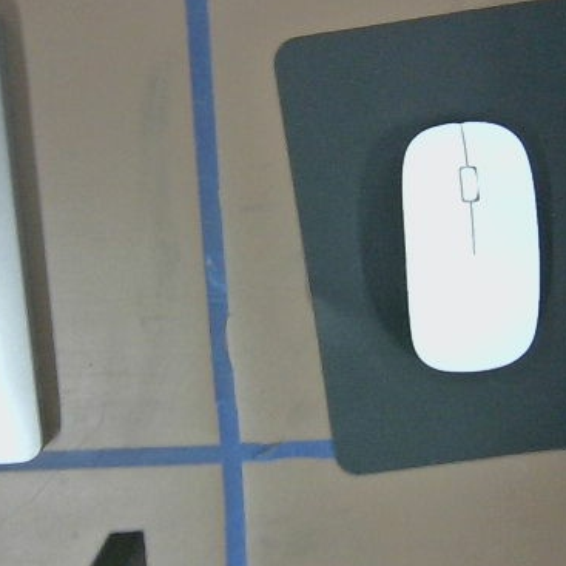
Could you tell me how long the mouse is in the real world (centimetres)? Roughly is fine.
11 centimetres.
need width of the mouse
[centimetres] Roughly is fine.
6 centimetres.
